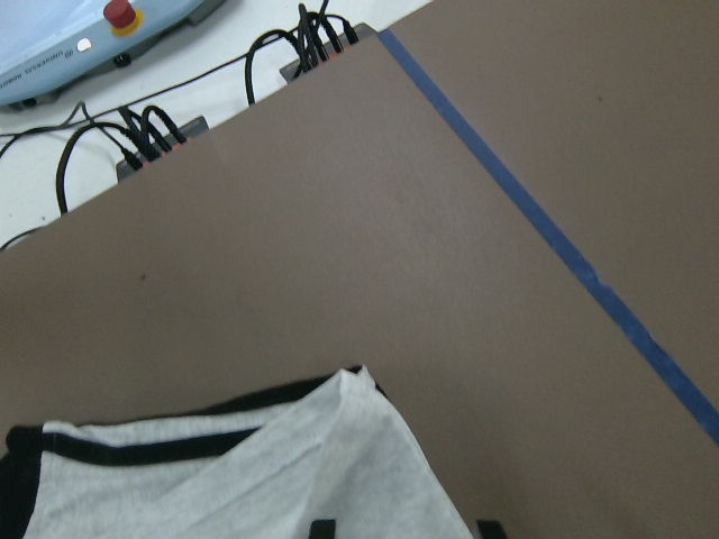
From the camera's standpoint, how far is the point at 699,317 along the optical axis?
233mm

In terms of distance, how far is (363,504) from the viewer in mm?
216

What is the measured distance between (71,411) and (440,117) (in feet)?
0.866

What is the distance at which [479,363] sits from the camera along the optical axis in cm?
24.7

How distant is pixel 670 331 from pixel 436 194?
130 mm

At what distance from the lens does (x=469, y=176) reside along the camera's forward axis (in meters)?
0.283

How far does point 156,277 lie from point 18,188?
0.300 metres

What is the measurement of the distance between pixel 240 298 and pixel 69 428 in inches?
4.52

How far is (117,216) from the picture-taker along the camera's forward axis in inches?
12.81

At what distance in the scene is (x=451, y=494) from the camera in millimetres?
230

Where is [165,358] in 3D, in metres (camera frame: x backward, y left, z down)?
(-0.281, 0.106, 0.049)

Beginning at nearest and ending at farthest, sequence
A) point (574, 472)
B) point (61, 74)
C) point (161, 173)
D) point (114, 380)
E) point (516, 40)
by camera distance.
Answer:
1. point (574, 472)
2. point (114, 380)
3. point (516, 40)
4. point (161, 173)
5. point (61, 74)

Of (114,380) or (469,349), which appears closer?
(469,349)

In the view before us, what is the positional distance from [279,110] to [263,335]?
14.6 centimetres

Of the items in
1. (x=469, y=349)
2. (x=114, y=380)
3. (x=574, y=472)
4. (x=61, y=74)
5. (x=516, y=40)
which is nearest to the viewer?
(x=574, y=472)

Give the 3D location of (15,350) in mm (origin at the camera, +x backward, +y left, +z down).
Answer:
(-305, 203, 49)

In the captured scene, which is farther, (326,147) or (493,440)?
(326,147)

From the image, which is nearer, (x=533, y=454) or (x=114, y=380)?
(x=533, y=454)

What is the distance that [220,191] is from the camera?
0.316 metres

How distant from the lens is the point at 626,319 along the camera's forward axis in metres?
0.240

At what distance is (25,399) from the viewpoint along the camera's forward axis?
29.2 cm

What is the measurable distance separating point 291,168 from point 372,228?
66 millimetres

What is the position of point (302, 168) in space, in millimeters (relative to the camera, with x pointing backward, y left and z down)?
(-309, 35, -59)
